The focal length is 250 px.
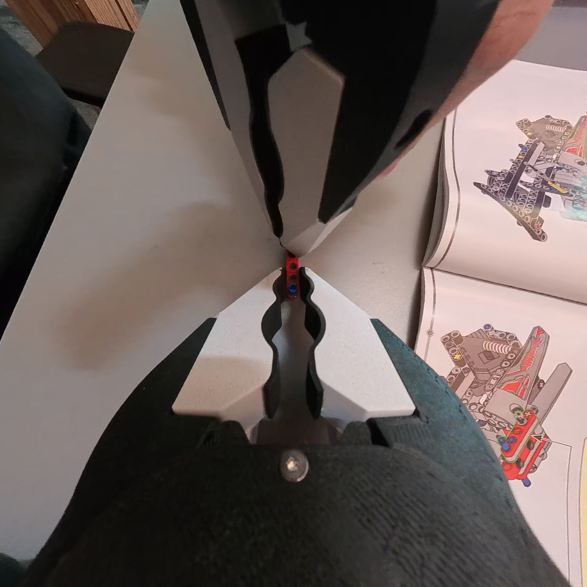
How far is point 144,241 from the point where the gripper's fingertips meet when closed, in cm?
10.3

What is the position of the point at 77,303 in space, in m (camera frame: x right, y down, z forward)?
(-0.136, 0.006, 0.155)

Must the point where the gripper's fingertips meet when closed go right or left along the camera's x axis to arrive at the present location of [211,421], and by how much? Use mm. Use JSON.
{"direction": "left", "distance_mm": 21}

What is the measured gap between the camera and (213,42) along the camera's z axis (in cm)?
7.4

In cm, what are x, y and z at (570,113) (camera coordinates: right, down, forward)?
(20.2, -13.1, 17.9)

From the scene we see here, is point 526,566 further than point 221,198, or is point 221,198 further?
point 221,198

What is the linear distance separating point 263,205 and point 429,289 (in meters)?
0.103

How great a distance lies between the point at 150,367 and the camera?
0.469ft

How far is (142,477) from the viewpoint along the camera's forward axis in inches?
2.01

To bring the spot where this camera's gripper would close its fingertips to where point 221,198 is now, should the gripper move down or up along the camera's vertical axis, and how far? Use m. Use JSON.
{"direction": "up", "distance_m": 0.052}

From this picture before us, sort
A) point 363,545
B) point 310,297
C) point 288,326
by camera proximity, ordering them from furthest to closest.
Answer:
point 288,326 > point 310,297 > point 363,545

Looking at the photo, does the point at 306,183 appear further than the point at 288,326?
No

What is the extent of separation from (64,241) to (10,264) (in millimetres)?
36

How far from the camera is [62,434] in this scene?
5.29 inches

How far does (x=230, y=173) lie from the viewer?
17.8 centimetres

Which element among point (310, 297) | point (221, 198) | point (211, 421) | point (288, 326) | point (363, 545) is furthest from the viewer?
point (221, 198)

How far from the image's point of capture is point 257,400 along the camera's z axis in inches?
2.72

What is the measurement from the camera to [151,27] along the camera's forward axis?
0.223m

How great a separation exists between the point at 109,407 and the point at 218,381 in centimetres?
11.2

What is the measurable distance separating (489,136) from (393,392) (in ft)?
0.683

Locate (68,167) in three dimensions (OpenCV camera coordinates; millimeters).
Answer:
(-176, -99, 193)

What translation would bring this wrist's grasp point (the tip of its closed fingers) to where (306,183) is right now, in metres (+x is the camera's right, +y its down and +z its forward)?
(0.004, -0.019, -0.077)

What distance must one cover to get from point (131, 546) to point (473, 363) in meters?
0.152

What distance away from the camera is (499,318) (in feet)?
0.439

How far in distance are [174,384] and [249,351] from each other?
2.3cm

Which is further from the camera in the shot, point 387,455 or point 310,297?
point 310,297

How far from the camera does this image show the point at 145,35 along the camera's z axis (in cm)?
22.0
